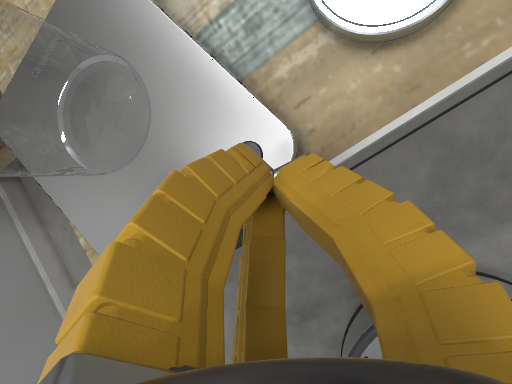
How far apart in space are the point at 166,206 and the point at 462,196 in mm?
963

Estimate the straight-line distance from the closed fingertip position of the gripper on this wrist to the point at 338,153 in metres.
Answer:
0.083

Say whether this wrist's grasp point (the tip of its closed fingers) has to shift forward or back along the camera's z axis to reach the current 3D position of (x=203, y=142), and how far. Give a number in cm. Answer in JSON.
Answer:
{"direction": "forward", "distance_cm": 7.4}

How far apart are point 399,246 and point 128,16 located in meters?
0.233

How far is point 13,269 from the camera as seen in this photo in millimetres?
1131

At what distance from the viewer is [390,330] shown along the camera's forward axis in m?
0.064

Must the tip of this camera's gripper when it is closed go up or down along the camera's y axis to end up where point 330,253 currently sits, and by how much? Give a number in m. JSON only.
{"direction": "down", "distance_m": 0.022}

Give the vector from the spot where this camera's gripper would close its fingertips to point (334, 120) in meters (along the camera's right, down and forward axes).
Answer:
(0.044, -0.042, 0.065)

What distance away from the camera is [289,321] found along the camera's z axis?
1014 millimetres

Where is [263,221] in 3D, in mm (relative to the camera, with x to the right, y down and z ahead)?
(3, 12, 125)

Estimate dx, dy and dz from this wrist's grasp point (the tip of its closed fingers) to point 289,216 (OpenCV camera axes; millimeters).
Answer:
(99, 80, 855)

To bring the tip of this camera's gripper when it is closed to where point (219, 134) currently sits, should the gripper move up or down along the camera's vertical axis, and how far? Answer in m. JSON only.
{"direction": "up", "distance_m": 0.035}

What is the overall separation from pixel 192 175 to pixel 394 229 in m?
0.055

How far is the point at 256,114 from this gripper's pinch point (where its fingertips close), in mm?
77

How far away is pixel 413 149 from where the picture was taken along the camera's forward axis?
34.31 inches

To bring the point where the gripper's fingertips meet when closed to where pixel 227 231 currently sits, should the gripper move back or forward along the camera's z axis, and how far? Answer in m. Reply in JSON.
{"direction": "back", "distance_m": 0.055}

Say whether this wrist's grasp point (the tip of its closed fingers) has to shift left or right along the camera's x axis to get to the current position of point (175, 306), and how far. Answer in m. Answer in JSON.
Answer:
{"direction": "left", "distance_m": 0.020}

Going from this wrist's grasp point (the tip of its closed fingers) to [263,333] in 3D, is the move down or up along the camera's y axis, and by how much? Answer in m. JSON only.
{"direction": "down", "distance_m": 0.048}

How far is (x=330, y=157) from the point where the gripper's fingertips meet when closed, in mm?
81

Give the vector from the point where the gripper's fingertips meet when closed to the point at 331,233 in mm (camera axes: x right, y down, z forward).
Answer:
(16, 15, -45)
